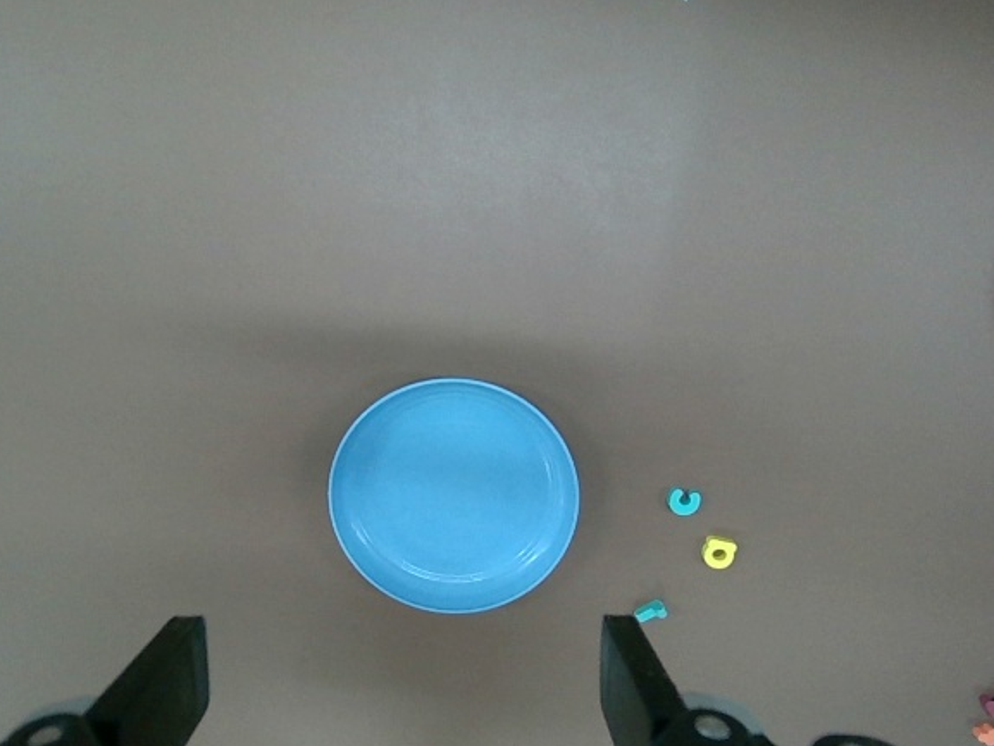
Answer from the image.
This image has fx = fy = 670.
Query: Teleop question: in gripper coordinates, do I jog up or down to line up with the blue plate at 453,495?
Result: Move the gripper down.
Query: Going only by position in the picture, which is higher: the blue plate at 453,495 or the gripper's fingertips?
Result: The blue plate at 453,495 is higher in the picture.
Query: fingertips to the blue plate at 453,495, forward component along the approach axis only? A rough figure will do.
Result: 0.38 metres from the fingertips.
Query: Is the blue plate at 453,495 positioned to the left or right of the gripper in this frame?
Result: Should be right.
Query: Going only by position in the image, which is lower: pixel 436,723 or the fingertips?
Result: In the image, pixel 436,723 appears lower than the fingertips.
